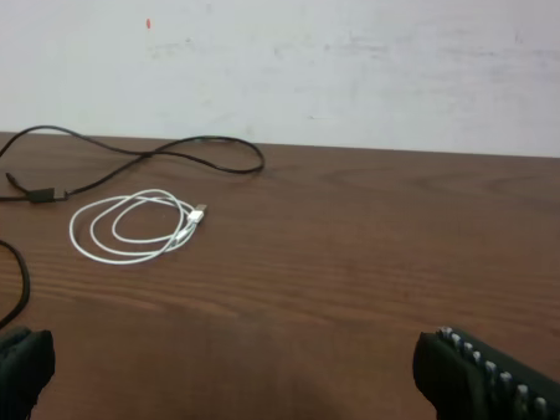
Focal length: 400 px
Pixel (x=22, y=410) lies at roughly 7.8 cm from the camera.
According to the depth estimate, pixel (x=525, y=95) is 57.4 cm from the camera.
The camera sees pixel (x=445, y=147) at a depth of 61.4 cm.
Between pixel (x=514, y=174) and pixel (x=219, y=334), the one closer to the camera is pixel (x=219, y=334).
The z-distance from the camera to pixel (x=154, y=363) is 27.4 cm.
